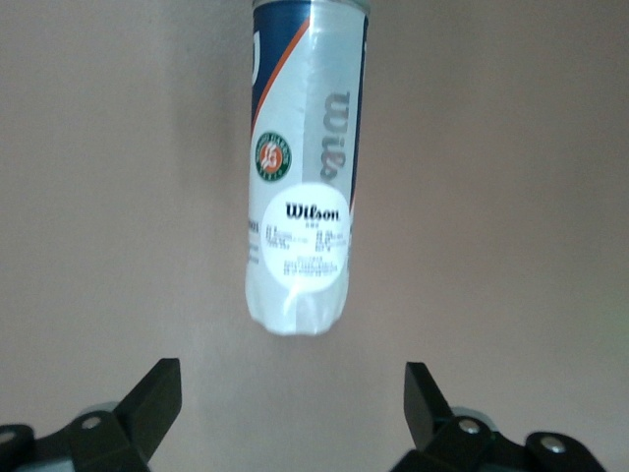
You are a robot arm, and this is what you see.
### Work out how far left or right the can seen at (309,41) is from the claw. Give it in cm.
right 0.5

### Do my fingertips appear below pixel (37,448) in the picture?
no

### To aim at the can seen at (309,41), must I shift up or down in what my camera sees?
up

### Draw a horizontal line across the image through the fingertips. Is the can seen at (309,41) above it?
yes

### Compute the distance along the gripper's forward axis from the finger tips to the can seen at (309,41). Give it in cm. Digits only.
6.5

